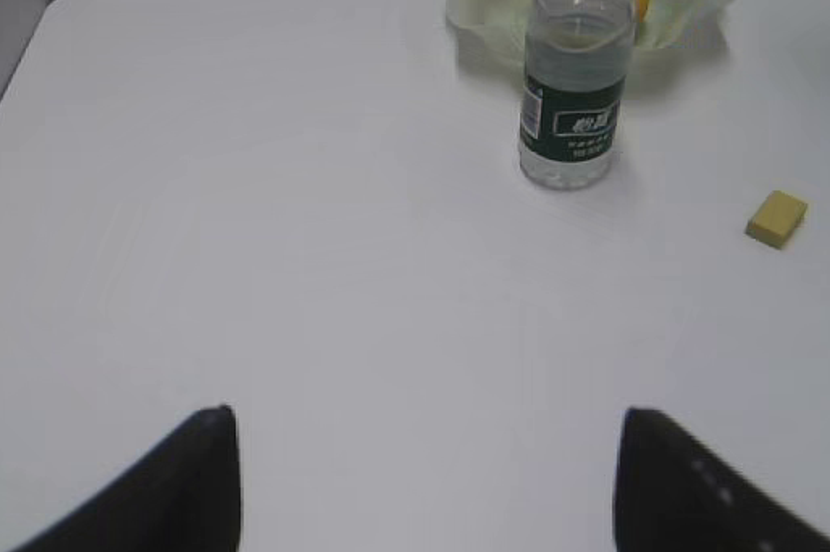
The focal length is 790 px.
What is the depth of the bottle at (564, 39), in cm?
42.0
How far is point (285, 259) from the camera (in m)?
0.47
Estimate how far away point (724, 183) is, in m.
0.49
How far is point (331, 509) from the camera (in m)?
0.36
